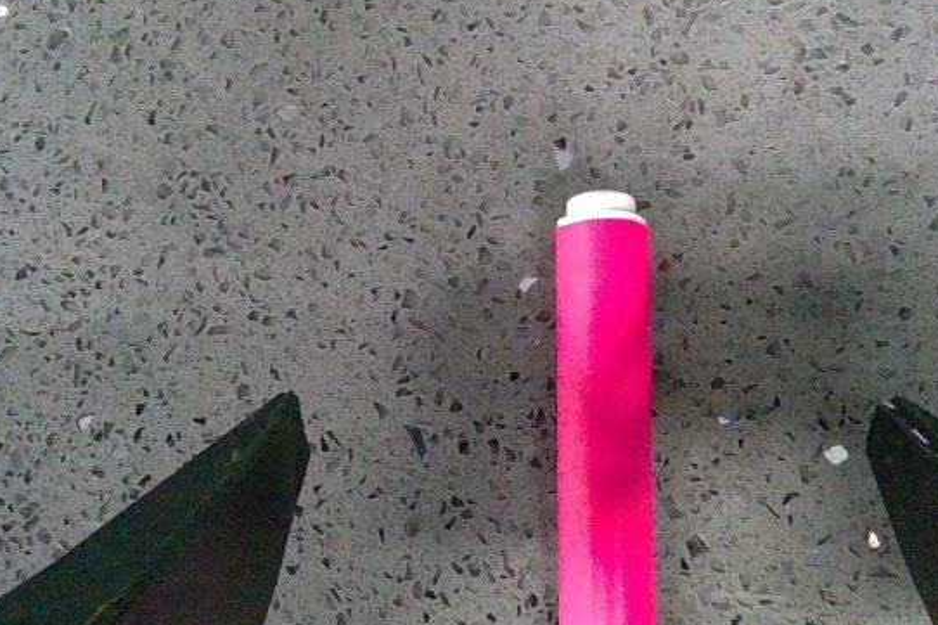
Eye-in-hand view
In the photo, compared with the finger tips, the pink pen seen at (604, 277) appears higher.
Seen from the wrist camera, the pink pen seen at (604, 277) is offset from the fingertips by 0.6 centimetres to the right.
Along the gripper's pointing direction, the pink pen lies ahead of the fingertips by 1.6 centimetres.
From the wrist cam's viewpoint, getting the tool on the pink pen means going up.
